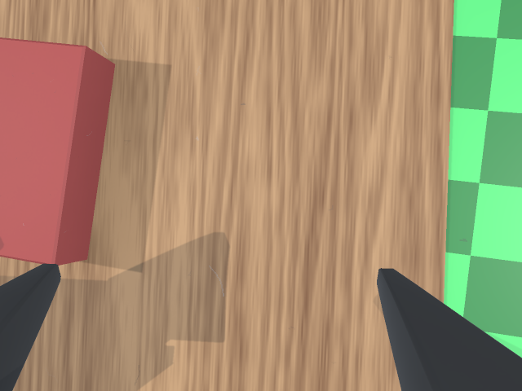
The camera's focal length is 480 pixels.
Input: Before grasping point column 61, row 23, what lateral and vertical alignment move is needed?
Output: Left 0.070 metres, up 0.036 metres.
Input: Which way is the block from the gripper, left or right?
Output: Left.
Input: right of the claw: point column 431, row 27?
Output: Yep.
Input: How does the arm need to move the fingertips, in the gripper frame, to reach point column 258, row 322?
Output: Right 0.009 metres, down 0.056 metres, forward 0.040 metres.
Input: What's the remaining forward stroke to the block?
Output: 0.062 metres.
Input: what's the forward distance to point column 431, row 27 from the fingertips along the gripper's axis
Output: 0.087 metres.
